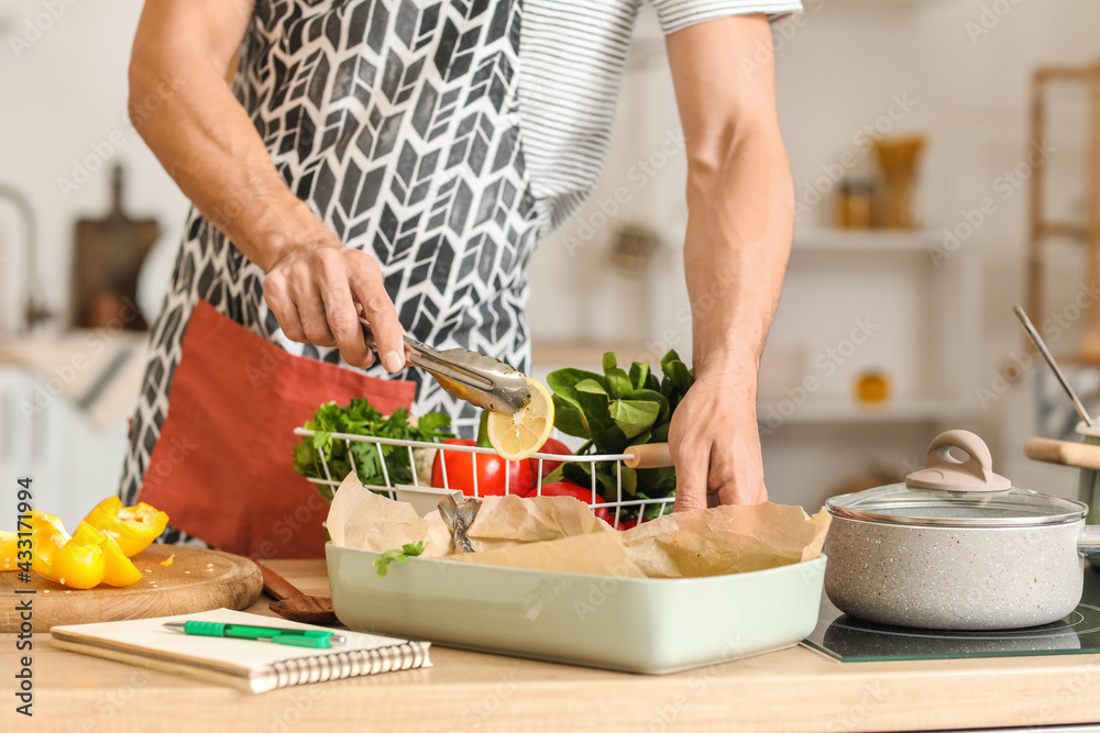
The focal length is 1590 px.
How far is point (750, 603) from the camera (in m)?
1.154
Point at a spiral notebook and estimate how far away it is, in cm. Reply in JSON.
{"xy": [238, 652], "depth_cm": 113.8}
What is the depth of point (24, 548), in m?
1.376
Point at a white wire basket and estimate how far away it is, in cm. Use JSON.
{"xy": [446, 487], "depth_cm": 145.0}
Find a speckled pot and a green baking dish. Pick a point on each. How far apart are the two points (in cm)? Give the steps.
Speckled pot: pixel (954, 573), depth: about 125.7 cm
Green baking dish: pixel (580, 612), depth: about 113.2 cm
Difference in the image plane: about 29.8 cm
Depth difference = 125.7 - 113.2 = 12.5 cm
Straight-line distance = sqrt(difference in the image plane^2 + depth difference^2) = sqrt(29.8^2 + 12.5^2) = 32.3 cm
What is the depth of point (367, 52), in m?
1.799
